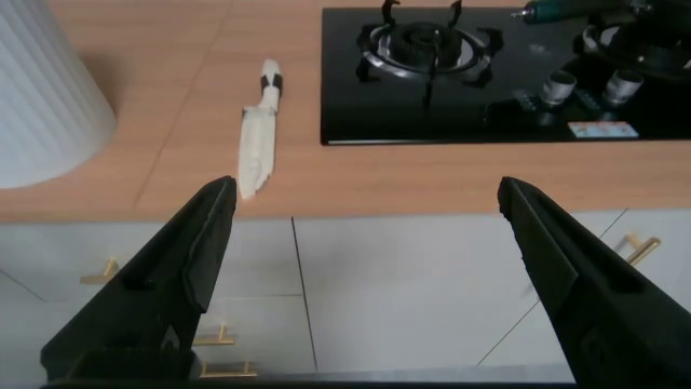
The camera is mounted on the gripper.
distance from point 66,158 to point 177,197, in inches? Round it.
~5 in.
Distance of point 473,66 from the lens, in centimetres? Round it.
~55 cm.
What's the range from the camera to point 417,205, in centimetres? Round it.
~39 cm.
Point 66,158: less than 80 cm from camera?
Yep.
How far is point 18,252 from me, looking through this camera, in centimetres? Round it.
~46 cm.
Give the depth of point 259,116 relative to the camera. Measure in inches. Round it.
~18 in.
